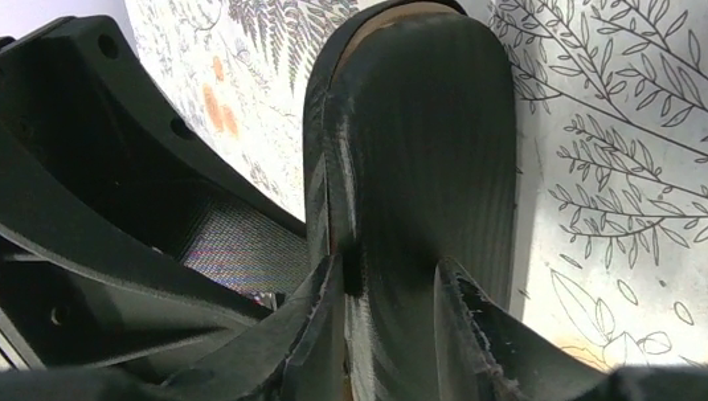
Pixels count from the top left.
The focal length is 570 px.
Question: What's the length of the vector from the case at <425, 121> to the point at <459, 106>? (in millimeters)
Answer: roughly 12 millimeters

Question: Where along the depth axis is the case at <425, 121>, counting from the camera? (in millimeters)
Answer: roughly 134 millimeters

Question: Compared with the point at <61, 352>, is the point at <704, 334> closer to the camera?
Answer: yep

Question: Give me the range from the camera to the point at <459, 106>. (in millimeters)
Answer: roughly 140 millimeters

